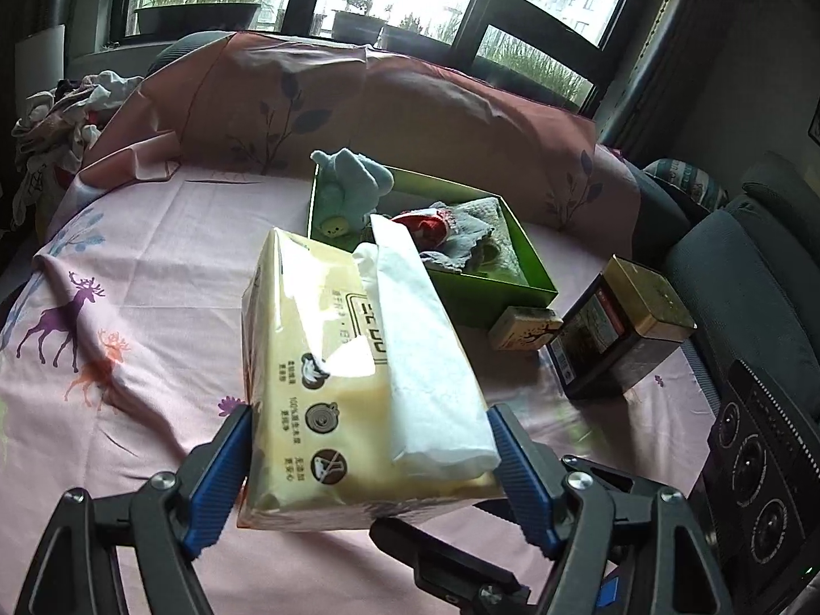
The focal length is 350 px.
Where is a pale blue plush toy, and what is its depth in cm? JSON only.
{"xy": [354, 183], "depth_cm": 34.8}
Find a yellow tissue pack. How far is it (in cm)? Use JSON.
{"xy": [313, 349], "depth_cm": 10.0}
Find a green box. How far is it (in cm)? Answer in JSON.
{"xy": [474, 300], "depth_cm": 34.2}
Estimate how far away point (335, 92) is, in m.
0.47
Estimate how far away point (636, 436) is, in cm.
33.2
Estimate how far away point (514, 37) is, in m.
0.91
